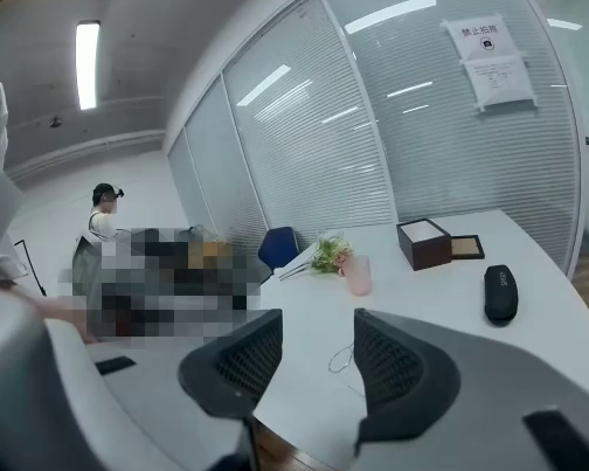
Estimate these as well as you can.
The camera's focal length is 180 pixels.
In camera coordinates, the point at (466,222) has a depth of 564 mm.
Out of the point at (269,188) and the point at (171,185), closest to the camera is the point at (269,188).
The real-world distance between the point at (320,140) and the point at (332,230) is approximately 576 mm.
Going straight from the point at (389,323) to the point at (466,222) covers 860 mm.
